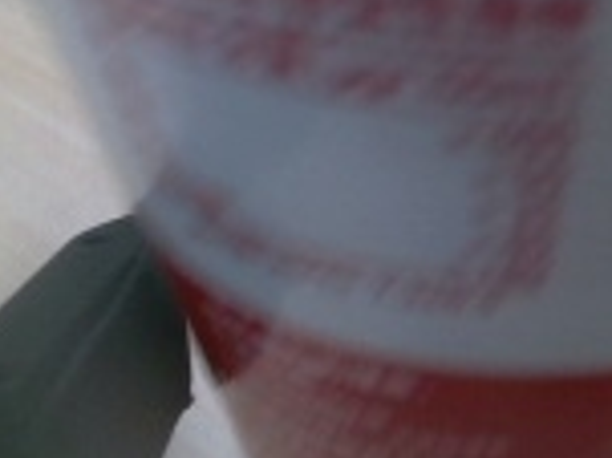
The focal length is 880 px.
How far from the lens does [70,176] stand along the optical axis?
18.9 centimetres

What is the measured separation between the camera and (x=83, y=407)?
0.242ft

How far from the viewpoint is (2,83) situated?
208 mm

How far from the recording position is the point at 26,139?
197 mm
